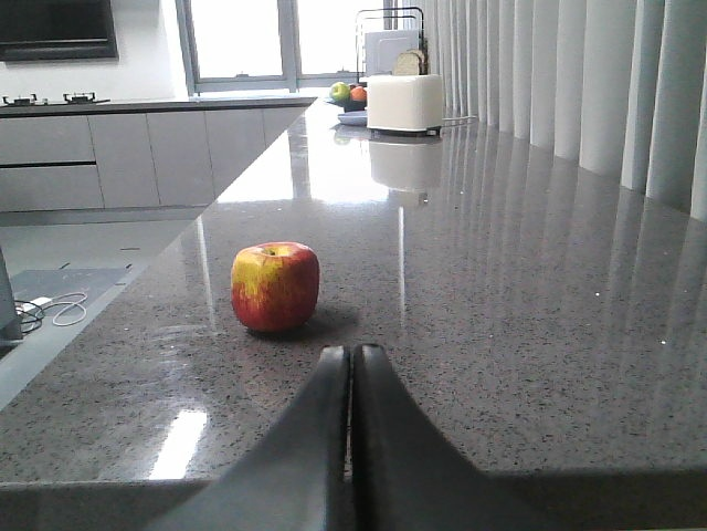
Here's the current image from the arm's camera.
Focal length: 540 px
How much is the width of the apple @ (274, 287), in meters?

~0.069 meters

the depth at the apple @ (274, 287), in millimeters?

~419 millimeters

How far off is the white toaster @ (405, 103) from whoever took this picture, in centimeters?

~163.9 centimeters

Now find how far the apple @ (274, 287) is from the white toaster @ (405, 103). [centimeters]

~132.1 centimeters

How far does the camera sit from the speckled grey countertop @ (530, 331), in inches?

~16.8 inches

